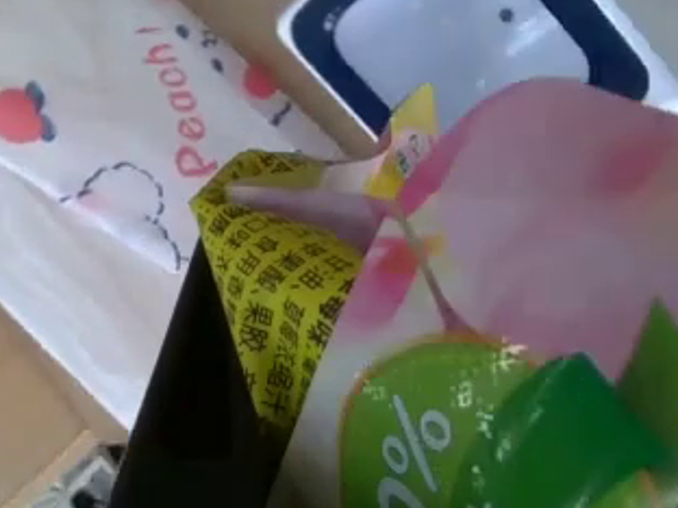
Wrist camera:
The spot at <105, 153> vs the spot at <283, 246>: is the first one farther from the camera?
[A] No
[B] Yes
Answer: B
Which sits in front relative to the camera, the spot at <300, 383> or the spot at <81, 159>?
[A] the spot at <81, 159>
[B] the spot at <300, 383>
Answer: B
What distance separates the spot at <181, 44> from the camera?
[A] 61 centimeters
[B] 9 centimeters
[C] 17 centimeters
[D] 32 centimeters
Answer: D
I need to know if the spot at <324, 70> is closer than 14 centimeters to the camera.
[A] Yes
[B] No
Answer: B
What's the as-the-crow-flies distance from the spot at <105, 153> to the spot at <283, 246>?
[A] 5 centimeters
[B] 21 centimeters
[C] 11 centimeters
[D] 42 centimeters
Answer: B
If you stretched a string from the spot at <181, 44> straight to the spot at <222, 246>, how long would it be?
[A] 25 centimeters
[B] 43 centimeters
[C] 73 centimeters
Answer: A
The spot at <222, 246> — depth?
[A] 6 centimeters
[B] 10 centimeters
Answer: B
